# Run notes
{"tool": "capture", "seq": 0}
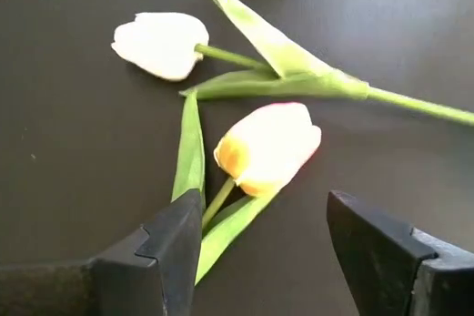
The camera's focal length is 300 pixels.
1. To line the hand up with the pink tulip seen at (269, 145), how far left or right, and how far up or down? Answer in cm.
0.1 cm to the left; 1.4 cm up
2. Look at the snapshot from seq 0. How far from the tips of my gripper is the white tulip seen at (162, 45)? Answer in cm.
9.7 cm
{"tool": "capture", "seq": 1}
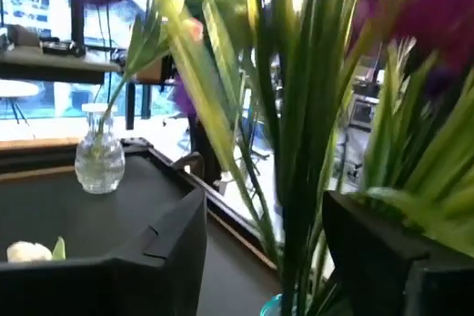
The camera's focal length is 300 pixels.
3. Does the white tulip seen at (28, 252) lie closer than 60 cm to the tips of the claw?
yes
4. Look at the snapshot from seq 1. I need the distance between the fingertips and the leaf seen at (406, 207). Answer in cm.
4.2 cm
